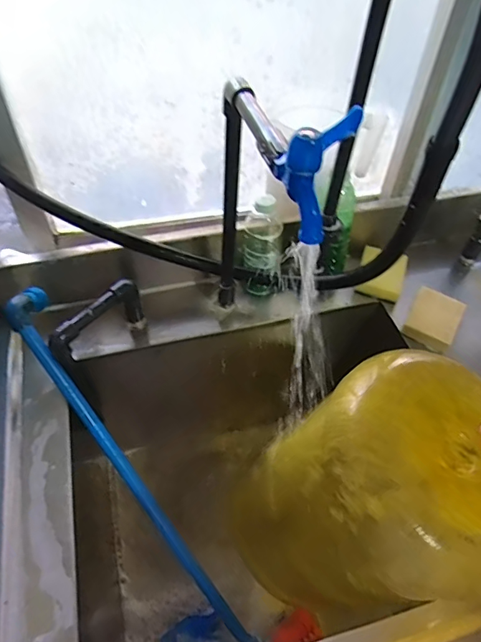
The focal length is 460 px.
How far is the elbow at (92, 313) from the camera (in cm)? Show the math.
Edges: (55, 358), (140, 295)
Actual span ≈ 15.5 cm
Span in pixels = √((140 - 55)² + (358 - 295)²) = 106 px
Depth = focal length × actual span / span in pixels = 460 × 15.5 / 106 = 67.3 cm
